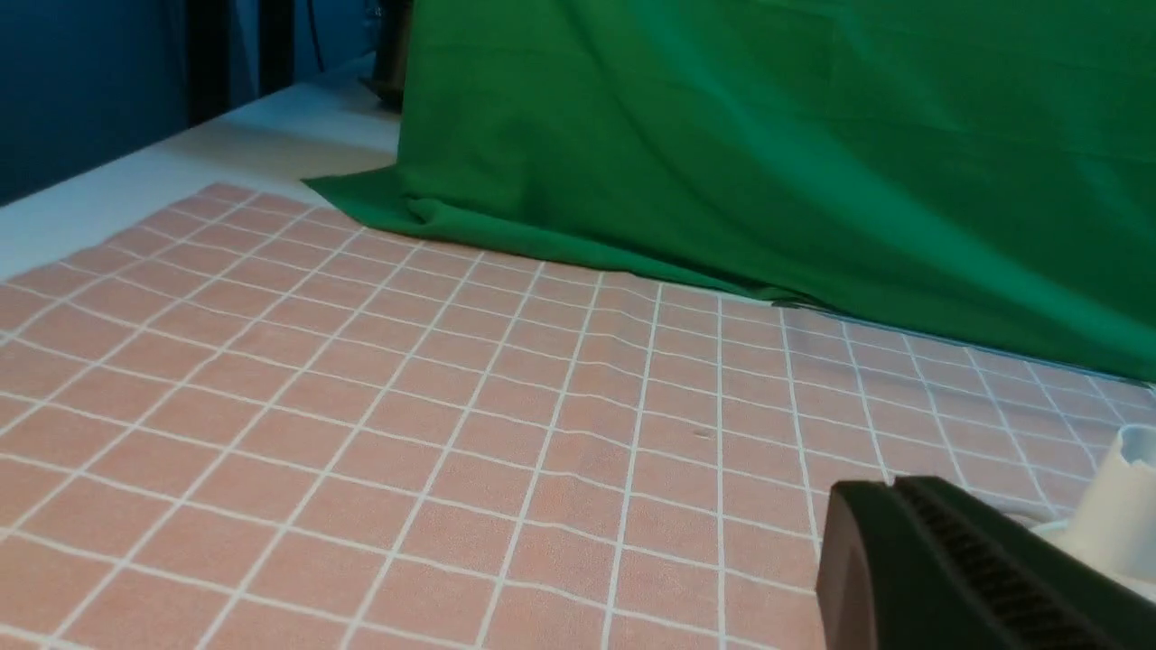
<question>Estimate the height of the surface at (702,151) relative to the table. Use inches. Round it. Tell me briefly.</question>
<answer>Its height is 4 in.</answer>
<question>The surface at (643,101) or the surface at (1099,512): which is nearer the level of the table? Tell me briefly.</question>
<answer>It's the surface at (1099,512).</answer>
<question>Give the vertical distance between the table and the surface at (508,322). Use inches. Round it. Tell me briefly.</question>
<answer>Its height is 0 in.</answer>
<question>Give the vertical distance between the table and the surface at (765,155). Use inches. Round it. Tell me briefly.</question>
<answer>Its height is 4 in.</answer>
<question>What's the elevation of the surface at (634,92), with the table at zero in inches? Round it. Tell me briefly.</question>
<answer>Its height is 5 in.</answer>
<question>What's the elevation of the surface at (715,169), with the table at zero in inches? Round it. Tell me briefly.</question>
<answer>It's 4 in up.</answer>
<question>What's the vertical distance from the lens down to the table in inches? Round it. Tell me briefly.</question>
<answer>The camera is at 11 in.</answer>
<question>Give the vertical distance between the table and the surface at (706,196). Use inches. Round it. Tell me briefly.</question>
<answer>It's 3 in up.</answer>
